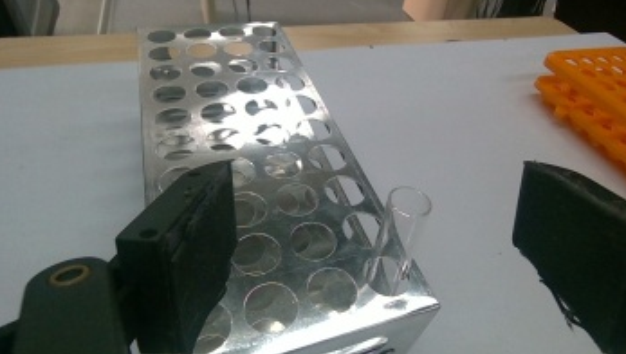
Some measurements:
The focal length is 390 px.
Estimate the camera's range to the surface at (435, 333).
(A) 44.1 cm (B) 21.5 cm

B

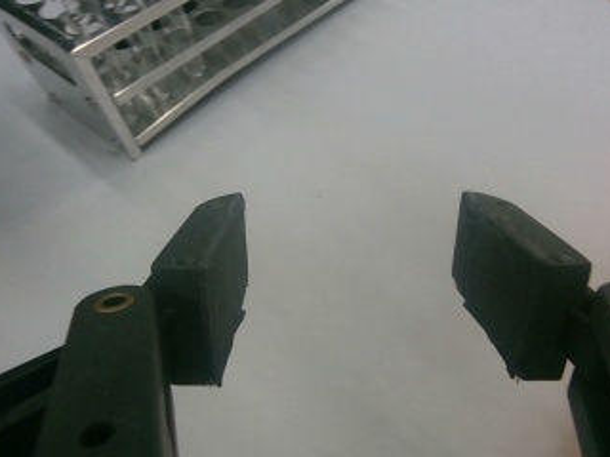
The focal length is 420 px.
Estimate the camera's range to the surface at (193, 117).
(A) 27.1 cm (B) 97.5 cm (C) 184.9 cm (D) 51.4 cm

A

